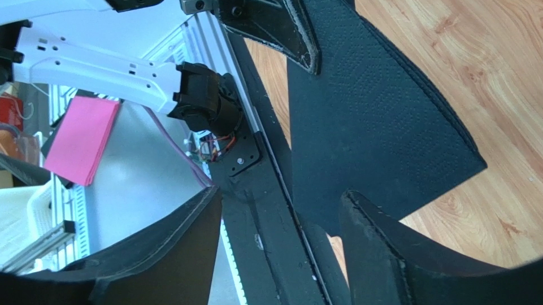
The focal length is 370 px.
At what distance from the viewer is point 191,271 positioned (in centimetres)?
10.5

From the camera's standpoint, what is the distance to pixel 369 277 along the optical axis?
3.90 inches

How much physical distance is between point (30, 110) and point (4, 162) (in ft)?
4.49

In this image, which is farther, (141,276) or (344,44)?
(344,44)

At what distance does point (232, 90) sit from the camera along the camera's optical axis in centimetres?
68.0

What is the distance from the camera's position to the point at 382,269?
8.6cm

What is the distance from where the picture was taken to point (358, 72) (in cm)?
16.9

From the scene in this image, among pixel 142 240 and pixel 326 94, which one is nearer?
pixel 142 240

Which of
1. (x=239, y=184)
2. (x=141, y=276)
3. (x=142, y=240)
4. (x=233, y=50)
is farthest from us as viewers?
(x=233, y=50)

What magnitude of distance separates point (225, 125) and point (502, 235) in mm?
423

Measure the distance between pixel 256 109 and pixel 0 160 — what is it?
1.30 meters

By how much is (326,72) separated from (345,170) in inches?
2.25

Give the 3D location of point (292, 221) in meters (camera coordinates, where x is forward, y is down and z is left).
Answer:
(0.543, 0.102, -0.031)

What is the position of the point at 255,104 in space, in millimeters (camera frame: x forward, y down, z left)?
(649, -86, 29)

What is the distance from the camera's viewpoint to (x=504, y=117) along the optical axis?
0.43m

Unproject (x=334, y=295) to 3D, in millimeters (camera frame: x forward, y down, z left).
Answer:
(486, 192, -85)

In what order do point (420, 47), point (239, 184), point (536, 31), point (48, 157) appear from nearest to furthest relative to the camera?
point (536, 31) → point (420, 47) → point (239, 184) → point (48, 157)

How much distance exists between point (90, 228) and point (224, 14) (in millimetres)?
733

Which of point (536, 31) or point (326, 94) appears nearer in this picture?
point (326, 94)

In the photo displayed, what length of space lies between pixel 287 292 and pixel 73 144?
2.224 ft

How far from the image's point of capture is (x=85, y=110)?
0.92 metres

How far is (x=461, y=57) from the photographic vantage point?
477mm

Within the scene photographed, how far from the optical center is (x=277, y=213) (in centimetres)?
55.8
